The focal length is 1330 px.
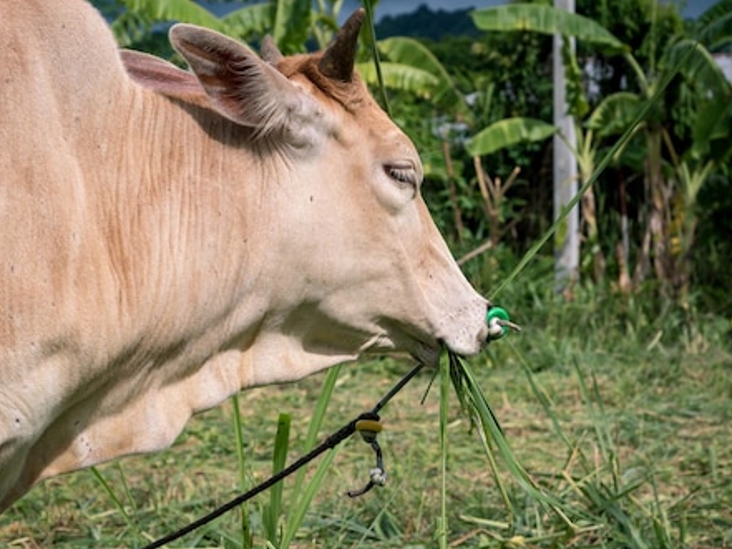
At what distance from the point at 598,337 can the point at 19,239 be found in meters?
7.77

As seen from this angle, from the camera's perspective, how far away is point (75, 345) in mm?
2618

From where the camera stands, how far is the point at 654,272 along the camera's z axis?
12.2 m

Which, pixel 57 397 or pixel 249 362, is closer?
pixel 57 397

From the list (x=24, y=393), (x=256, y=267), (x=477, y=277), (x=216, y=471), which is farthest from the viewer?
(x=477, y=277)

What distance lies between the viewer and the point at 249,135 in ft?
9.82

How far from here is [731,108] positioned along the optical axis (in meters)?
10.9

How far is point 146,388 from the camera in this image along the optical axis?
9.71ft

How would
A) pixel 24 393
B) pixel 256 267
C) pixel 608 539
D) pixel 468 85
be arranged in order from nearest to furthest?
pixel 24 393 → pixel 256 267 → pixel 608 539 → pixel 468 85

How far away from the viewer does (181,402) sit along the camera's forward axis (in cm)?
304

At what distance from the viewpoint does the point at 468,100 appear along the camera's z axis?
45.9ft

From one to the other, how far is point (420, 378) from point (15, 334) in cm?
652

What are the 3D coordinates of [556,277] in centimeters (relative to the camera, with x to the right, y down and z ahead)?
(164, 3, 1153)

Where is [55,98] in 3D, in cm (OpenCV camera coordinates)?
(-63, -35, 267)

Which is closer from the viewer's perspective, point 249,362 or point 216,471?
point 249,362

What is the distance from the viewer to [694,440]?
6979mm

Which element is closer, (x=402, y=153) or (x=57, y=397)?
(x=57, y=397)

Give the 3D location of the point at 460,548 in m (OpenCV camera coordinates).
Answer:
(0.31, 0.91, 4.46)

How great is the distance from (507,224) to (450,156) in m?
0.87

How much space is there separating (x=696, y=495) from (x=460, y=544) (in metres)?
1.55

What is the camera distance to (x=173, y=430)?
3.00 metres

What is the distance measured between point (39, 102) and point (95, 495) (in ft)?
10.7

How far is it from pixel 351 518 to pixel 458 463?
1530 mm
